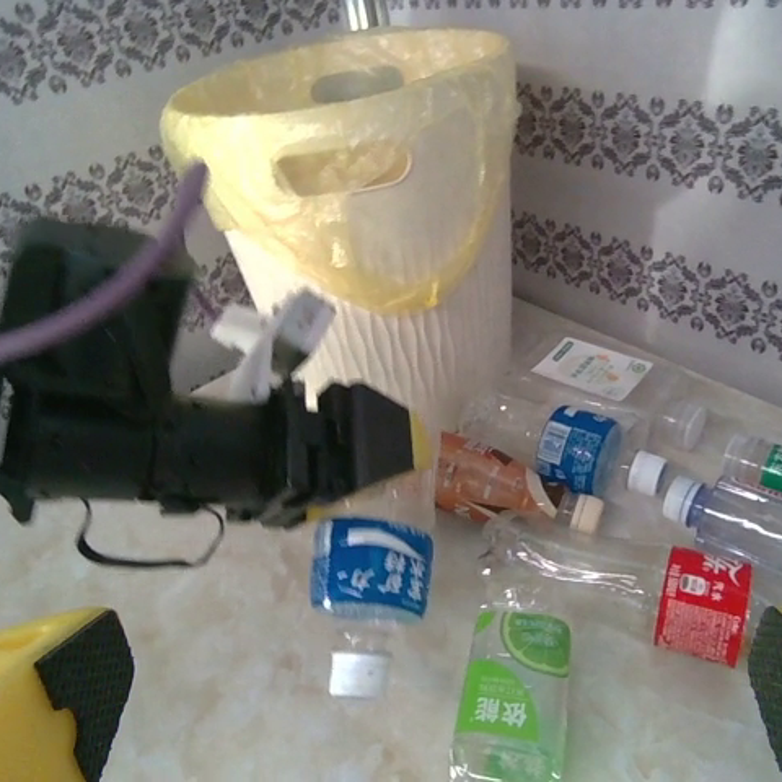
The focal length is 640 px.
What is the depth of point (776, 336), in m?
0.546
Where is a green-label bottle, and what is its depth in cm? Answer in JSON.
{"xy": [512, 701], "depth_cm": 33.1}
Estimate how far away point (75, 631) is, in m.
0.082
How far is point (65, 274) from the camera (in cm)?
22.6
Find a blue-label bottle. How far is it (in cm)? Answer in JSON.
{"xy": [372, 571], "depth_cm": 32.2}
